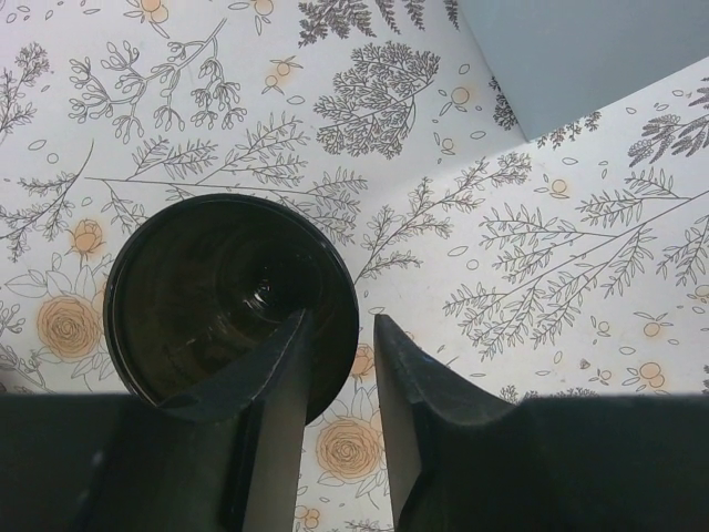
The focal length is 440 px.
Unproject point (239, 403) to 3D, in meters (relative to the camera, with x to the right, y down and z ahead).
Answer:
(-0.018, 0.022, 0.072)

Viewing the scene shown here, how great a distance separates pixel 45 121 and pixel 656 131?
0.33 m

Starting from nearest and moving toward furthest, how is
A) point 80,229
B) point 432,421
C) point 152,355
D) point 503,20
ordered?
point 432,421 < point 152,355 < point 503,20 < point 80,229

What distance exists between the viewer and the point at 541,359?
246 mm

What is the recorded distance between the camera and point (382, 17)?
22.7 centimetres

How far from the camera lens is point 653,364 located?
24.4 centimetres

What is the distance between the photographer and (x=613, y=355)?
9.61 inches

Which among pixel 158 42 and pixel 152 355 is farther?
pixel 158 42

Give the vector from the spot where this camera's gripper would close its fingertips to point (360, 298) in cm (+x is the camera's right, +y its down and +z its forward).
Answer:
(1.0, -0.2, 9.7)

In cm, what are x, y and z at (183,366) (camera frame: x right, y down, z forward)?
(-6.5, 3.8, 17.3)

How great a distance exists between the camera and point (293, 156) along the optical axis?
238mm

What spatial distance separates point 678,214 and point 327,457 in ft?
0.79

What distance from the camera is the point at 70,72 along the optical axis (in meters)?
0.24

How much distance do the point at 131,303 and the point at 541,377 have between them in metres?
0.22

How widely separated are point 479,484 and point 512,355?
0.22 meters

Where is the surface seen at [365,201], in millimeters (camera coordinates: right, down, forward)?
(11, -38, 240)

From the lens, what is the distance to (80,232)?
0.25 metres

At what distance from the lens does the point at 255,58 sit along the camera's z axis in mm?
232

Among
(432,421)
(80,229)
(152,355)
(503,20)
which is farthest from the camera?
(80,229)

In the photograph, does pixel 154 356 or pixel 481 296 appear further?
pixel 481 296

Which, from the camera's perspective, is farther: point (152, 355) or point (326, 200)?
point (326, 200)

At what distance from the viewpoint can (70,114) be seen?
241 mm

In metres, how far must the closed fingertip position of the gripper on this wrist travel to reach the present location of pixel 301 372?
0.04

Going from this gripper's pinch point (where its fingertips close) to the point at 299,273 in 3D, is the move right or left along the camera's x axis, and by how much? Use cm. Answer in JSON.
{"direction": "left", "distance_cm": 2.2}

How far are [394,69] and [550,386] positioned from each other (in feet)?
0.65

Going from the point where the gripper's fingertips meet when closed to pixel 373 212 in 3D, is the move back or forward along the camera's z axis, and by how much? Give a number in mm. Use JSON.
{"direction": "forward", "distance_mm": 91}

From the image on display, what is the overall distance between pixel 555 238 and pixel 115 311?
21.7 centimetres
